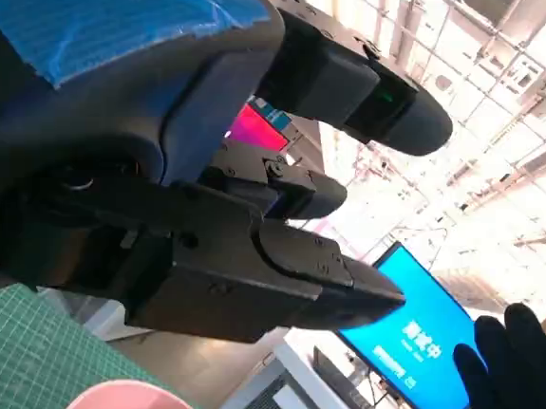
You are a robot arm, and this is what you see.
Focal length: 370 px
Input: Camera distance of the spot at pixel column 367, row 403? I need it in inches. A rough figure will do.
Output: 44
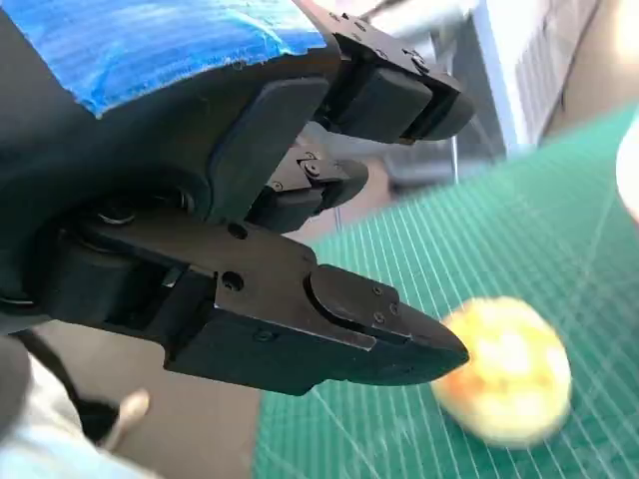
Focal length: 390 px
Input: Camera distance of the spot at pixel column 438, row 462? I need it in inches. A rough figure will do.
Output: 9
